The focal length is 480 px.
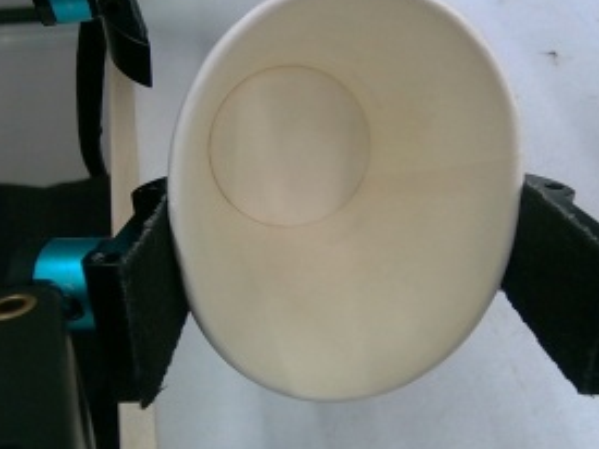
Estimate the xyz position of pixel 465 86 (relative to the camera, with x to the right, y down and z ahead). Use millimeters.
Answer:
(34, -28, 96)

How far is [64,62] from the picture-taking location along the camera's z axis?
1.288 m

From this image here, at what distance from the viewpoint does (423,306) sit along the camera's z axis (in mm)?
103

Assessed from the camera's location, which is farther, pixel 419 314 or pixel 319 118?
pixel 319 118

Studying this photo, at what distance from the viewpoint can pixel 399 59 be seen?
0.100 metres

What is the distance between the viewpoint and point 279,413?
179mm

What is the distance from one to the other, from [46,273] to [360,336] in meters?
0.062

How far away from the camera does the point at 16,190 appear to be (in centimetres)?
36.7

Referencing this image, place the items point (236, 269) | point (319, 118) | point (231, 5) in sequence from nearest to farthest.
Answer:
1. point (236, 269)
2. point (319, 118)
3. point (231, 5)

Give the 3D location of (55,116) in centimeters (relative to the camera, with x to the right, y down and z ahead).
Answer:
(-59.6, -26.4, 116.9)

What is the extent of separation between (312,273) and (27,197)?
1.055 ft

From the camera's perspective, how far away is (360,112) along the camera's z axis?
5.04 inches

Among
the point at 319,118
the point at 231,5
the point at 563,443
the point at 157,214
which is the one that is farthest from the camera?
the point at 231,5

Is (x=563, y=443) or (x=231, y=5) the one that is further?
(x=231, y=5)

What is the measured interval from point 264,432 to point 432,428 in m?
0.063

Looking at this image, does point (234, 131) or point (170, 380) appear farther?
point (170, 380)

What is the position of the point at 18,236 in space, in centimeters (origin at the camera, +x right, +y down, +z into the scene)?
(-19.9, 0.8, 33.8)

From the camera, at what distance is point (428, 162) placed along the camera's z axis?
0.374ft

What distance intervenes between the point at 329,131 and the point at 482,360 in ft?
0.392

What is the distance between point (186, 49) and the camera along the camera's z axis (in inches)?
11.64

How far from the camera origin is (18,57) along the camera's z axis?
1.294 m

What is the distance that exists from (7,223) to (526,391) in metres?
0.346

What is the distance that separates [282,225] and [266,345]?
52 millimetres
